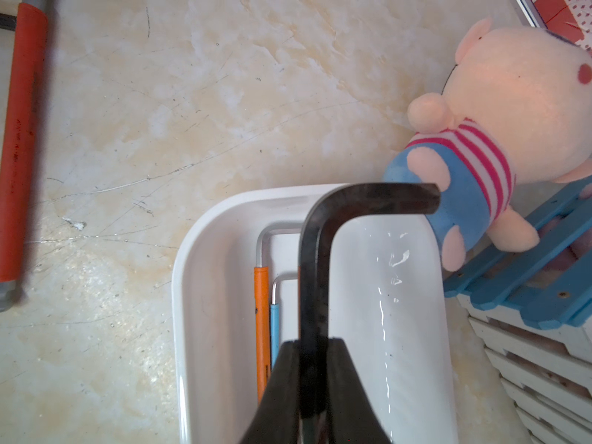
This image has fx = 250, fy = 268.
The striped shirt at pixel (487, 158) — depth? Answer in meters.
0.160 m.
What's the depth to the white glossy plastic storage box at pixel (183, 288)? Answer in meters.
0.140 m.
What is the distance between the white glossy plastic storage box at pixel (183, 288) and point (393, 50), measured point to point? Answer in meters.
0.273 m.
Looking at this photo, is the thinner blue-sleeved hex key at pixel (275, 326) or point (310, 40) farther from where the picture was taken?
Point (310, 40).
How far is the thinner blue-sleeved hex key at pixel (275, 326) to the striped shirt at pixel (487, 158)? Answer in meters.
0.190 m.
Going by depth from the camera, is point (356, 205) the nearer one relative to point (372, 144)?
Yes.
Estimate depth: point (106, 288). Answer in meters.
0.194 m.
